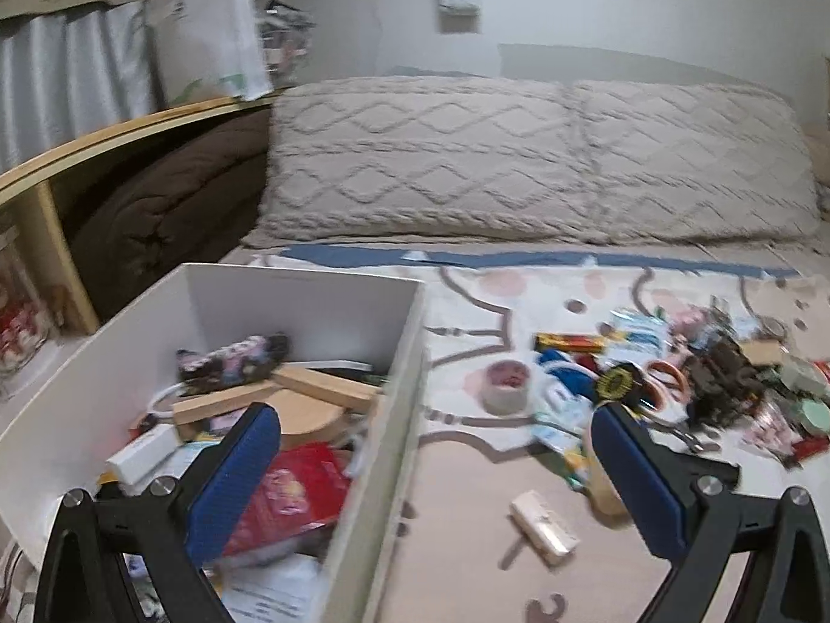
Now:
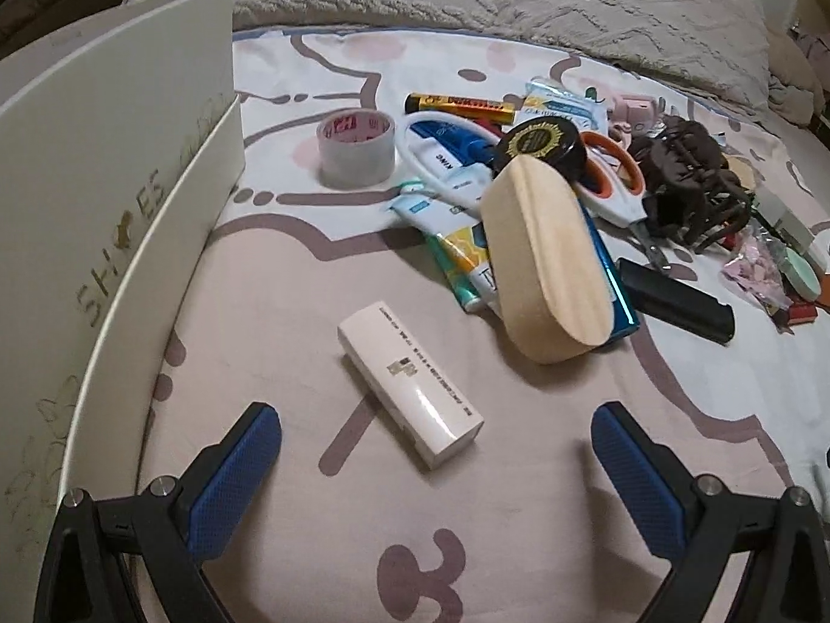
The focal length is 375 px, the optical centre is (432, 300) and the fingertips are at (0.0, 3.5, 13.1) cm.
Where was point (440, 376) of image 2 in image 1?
[561, 524]
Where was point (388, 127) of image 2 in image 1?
[526, 374]
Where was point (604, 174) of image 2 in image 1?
[660, 393]
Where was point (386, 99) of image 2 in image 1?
[518, 336]
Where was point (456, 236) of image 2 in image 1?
[569, 451]
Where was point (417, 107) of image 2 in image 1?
[540, 346]
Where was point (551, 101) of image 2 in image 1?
[629, 333]
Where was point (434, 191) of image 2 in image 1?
[556, 423]
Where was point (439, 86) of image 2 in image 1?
[554, 323]
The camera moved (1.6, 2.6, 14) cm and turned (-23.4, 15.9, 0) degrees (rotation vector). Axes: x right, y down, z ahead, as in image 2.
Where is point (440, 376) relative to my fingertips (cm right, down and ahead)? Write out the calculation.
In image 1: (561, 524)
Lens distortion: too large to triangulate
Depth by eye ≈ 11.2 cm
Right of the camera = (x − centre x) × depth / focal length = (440 − 432) × 11.2 / 375 = 0.2 cm
Down from the camera = (y − centre y) × depth / focal length = (376 − 300) × 11.2 / 375 = 2.3 cm
From the fingertips = (right, down, depth) − fingertips = (0.2, 2.3, 11.2) − (0.0, 3.5, 13.1) = (0.2, -1.2, -1.9) cm
Between the fingers? maybe
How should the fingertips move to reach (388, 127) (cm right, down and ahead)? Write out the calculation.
In image 1: (526, 374)
Lens distortion: too large to triangulate
Depth by eye ≈ 19.1 cm
Right of the camera ≈ -2.4 cm
Down from the camera ≈ -9.5 cm
From the fingertips = (right, down, depth) − fingertips = (-2.4, -9.5, 19.1) − (0.0, 3.5, 13.1) = (-2.4, -13.0, 6.0) cm
Between the fingers? no
